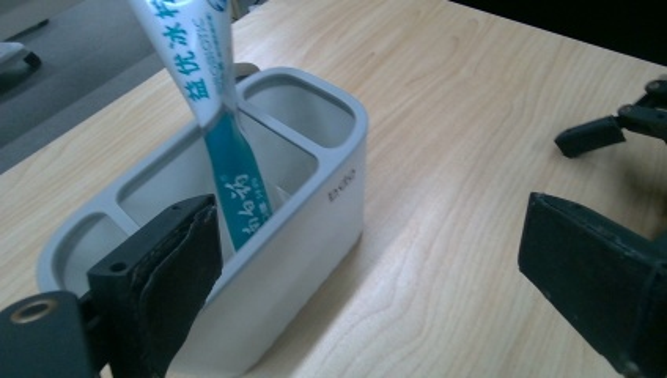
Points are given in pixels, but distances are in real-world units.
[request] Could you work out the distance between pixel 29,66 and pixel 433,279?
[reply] Close to 1863 millimeters.
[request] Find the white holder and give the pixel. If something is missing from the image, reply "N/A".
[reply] 315,213
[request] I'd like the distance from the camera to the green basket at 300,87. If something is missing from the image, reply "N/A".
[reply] N/A
